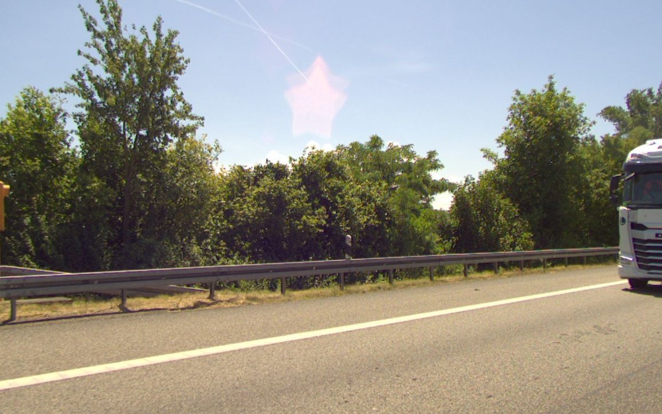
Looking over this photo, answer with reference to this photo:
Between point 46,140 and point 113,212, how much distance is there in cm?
273

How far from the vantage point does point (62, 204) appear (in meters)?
13.1

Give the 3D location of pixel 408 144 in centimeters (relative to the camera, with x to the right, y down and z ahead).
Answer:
(325, -256, 2511)

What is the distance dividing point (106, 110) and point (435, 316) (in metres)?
9.40

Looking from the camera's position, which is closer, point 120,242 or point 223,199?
point 120,242

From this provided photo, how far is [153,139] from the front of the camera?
558 inches

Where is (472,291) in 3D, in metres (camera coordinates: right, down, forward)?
(3.23, 1.91, 13.57)

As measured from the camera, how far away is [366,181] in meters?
21.3

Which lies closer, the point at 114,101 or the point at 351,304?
the point at 351,304

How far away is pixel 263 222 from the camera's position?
1719 centimetres

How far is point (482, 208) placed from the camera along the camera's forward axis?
89.1 feet

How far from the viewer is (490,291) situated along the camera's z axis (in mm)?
13673

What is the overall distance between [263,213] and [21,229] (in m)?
7.13

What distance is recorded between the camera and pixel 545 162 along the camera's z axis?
101ft

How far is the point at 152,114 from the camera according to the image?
45.3ft

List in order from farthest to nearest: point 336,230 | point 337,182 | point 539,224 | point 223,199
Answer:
point 539,224 > point 337,182 > point 336,230 > point 223,199

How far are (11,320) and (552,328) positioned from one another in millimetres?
8105

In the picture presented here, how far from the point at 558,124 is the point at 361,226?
52.8 ft

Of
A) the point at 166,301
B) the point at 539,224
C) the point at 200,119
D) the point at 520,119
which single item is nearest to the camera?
the point at 166,301

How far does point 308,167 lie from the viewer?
19.7 m

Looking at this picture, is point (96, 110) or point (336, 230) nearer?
point (96, 110)

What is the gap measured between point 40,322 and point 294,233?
11.0 m

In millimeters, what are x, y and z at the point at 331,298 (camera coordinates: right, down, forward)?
(-19, 1834, 11890)
